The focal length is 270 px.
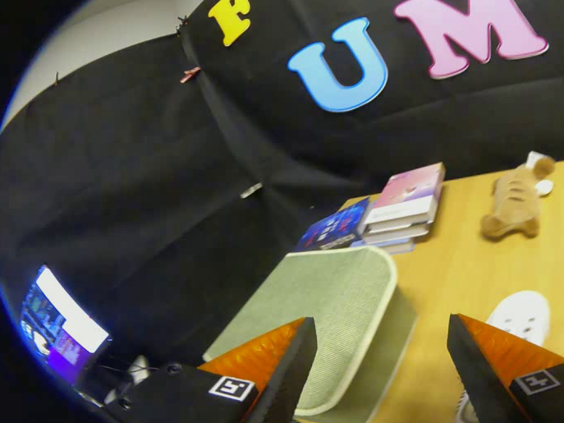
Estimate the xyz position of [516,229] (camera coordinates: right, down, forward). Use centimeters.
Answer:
(44.6, 4.3, 37.5)

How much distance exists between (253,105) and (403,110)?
654 millimetres

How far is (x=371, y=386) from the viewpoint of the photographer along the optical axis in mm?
271

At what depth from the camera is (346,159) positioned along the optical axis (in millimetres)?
988

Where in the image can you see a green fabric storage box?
(337, 317)

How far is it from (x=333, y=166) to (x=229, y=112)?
59.1cm

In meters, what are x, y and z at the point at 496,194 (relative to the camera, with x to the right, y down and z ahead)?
(0.448, -0.045, 0.439)

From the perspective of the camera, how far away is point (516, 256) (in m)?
0.327

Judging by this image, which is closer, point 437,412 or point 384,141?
point 437,412

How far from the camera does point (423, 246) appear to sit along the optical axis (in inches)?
21.44

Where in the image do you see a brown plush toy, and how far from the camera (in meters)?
(515, 202), 0.366 meters

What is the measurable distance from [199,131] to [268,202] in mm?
519

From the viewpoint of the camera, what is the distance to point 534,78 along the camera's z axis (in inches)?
14.94

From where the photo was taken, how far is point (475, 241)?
1.435 feet

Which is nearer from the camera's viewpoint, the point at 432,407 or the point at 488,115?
the point at 432,407

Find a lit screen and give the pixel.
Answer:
(57,320)

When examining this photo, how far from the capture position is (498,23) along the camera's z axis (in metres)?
0.352

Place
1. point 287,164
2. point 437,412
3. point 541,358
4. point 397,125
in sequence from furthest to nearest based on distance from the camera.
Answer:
point 287,164 > point 397,125 > point 437,412 > point 541,358

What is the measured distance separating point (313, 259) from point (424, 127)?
60.1 centimetres

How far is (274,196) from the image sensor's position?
1306 mm
